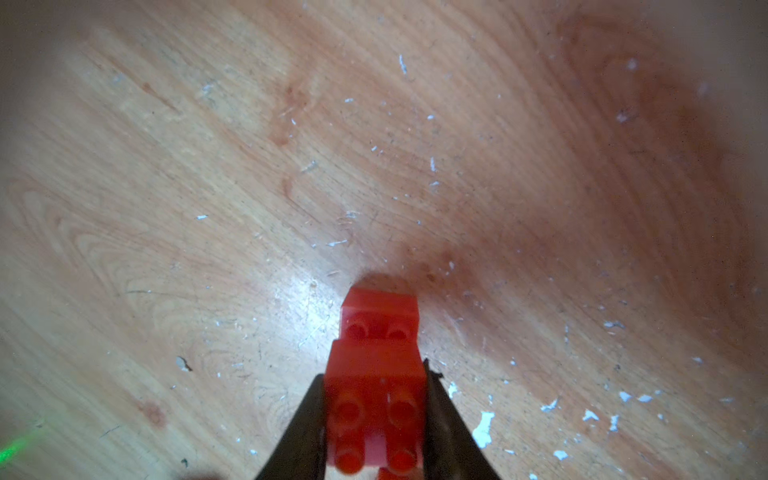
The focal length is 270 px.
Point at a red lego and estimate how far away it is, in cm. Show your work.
Pixel: (374, 384)
Opposite edges: (323, 380), (426, 382)
Size in the image = √((426 - 323)² + (382 - 380)²) = 103 px
Physical size ≈ 3.1 cm
Depth = focal length · physical size / size in the image = 270 · 3.1 / 103 = 8.1 cm
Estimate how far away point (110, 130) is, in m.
0.126
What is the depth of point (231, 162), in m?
0.122
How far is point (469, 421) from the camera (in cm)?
12.9
